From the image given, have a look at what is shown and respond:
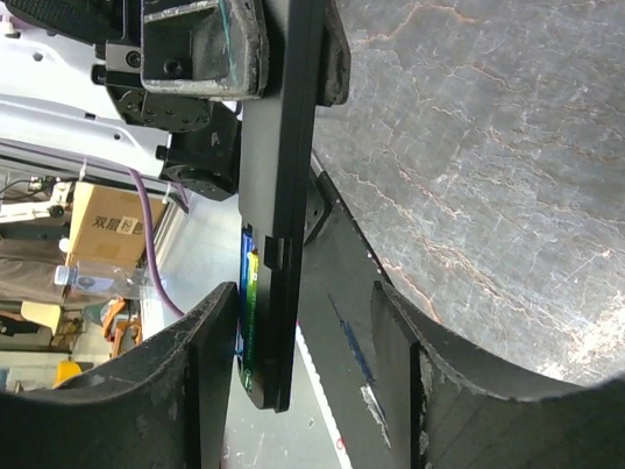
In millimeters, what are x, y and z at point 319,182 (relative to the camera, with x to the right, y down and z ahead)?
(7, -53, 467)

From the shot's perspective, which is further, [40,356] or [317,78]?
[40,356]

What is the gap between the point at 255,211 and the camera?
12.1 cm

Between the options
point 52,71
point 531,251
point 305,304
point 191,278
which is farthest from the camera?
point 191,278

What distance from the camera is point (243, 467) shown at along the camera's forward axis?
0.490m

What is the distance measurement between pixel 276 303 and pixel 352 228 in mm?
292

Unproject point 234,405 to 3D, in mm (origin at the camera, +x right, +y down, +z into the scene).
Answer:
(-92, 201, 533)

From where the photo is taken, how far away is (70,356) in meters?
5.233

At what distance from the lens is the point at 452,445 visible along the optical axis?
0.223 ft

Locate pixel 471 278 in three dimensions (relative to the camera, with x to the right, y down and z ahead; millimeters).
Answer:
(104, 29, 296)

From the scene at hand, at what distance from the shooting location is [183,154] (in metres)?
0.408

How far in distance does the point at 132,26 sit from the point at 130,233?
836 millimetres

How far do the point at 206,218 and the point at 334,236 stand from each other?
1.163 feet

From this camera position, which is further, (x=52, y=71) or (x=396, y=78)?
(x=396, y=78)

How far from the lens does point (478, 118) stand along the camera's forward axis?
314 mm

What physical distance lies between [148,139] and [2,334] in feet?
18.800

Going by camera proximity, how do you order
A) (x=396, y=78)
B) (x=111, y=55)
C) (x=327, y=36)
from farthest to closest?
(x=396, y=78) > (x=111, y=55) > (x=327, y=36)

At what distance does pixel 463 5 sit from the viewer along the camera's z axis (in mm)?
345

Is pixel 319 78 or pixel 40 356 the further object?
pixel 40 356

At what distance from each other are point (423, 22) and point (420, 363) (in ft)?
1.196

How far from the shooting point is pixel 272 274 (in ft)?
0.389

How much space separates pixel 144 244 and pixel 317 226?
0.632 meters

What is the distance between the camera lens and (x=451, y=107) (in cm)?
33.8
